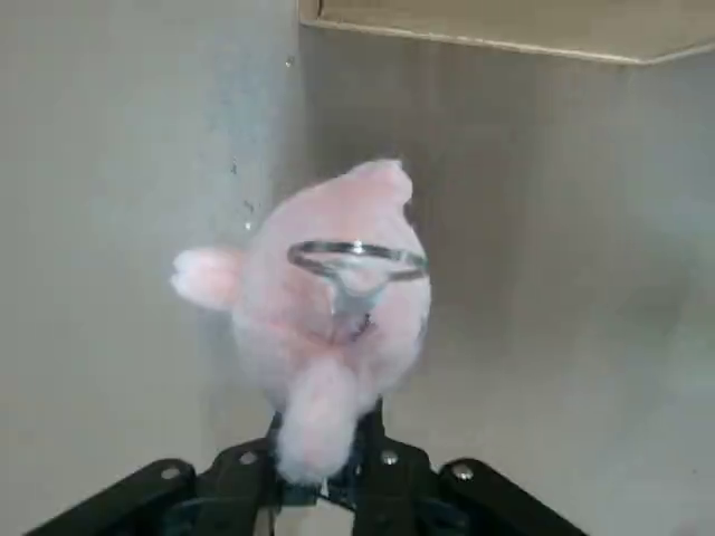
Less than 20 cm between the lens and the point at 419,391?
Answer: No
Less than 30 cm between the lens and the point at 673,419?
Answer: No
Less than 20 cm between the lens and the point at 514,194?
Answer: No
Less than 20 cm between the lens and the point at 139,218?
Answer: No
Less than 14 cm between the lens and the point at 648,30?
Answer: No
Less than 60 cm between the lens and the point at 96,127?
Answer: Yes
